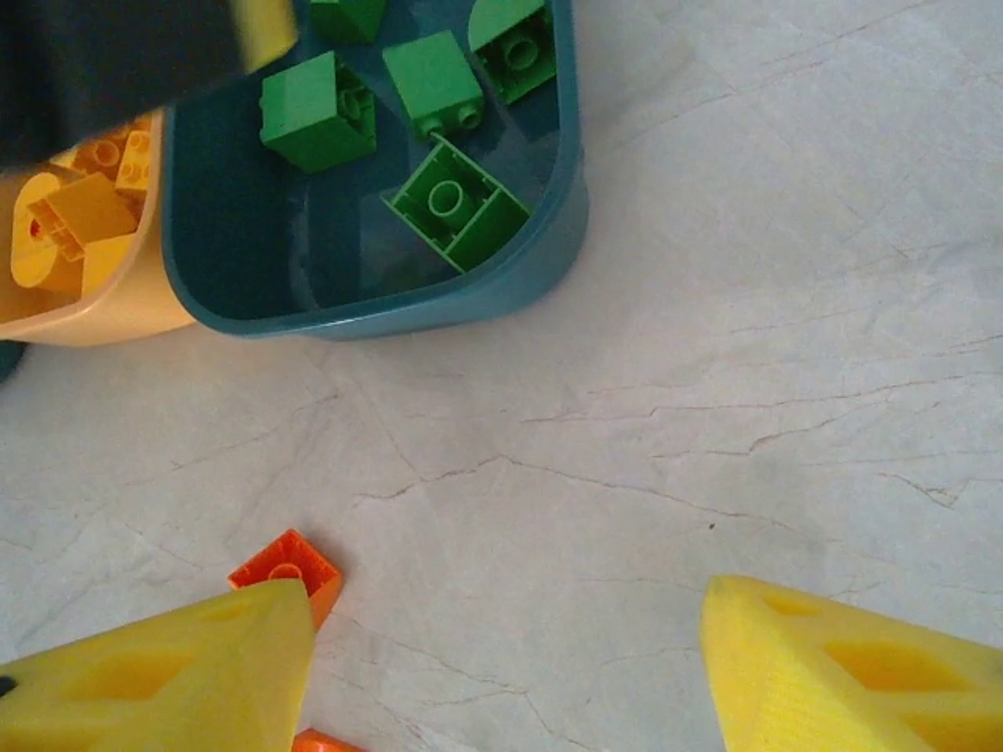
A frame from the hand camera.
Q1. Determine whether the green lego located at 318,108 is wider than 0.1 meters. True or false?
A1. False.

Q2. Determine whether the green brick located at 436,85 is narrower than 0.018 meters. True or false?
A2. False.

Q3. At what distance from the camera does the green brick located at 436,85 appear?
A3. 0.254 meters or so.

